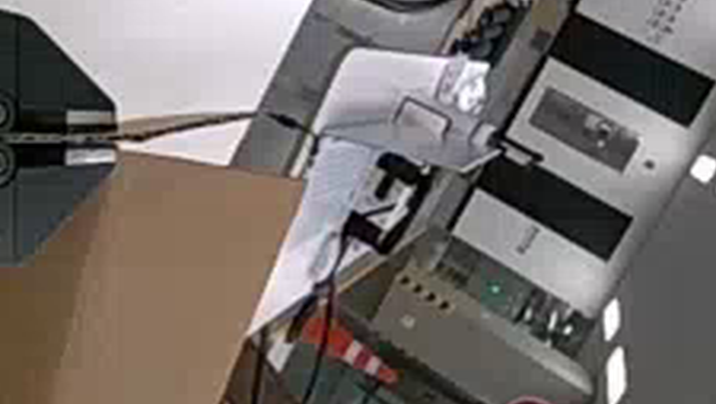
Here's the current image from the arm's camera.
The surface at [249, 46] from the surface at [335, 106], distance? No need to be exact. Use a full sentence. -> Between the surface at [249, 46] and the surface at [335, 106], the distance is 0.59 m.
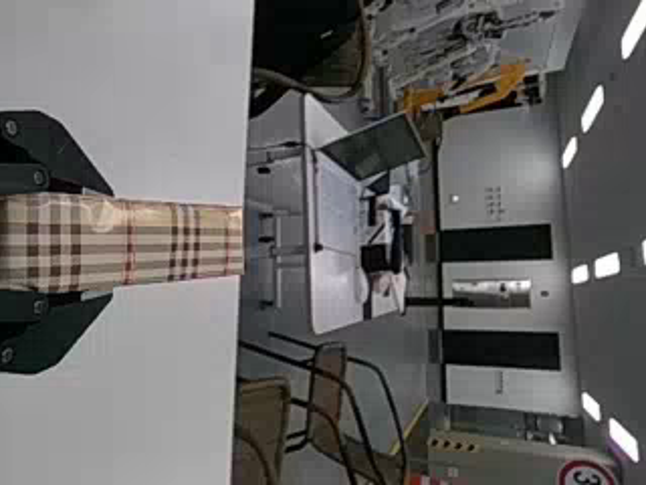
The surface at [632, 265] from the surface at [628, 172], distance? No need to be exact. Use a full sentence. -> Between the surface at [632, 265] and the surface at [628, 172], the distance is 1.12 m.
